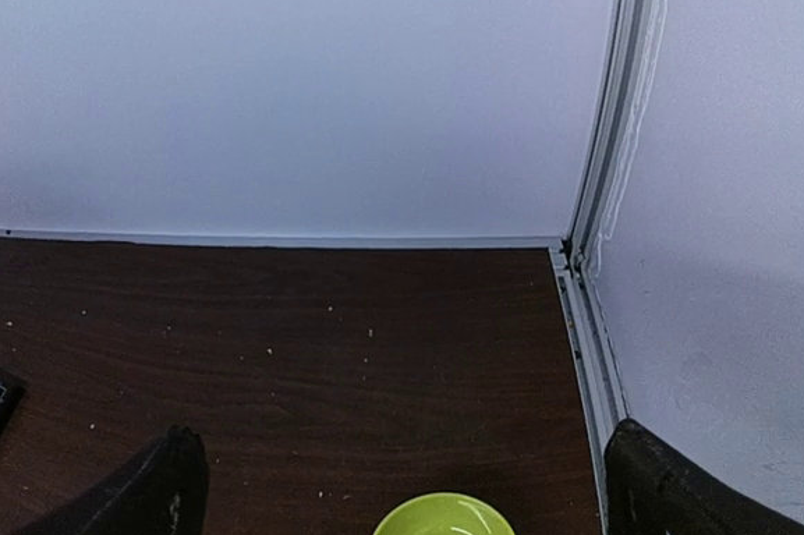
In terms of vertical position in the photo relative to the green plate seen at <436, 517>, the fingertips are further up.
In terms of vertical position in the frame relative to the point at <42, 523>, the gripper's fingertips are further up.
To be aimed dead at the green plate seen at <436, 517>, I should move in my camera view down.
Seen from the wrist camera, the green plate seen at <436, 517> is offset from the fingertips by 3.1 cm to the right.
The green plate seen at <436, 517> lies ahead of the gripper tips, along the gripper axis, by 13.1 cm.
